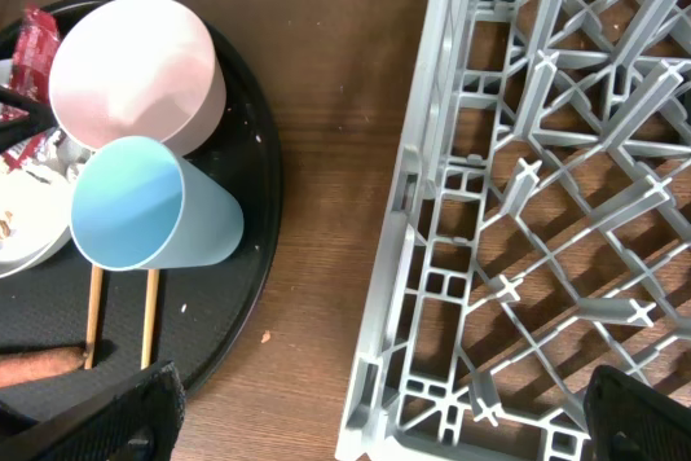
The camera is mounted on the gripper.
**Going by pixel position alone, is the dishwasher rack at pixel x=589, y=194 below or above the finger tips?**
above

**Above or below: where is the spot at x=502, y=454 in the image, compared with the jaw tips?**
below

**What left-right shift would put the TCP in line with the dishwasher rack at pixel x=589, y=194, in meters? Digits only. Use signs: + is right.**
+0.134

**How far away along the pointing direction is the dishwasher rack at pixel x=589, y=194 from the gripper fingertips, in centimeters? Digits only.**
18.2

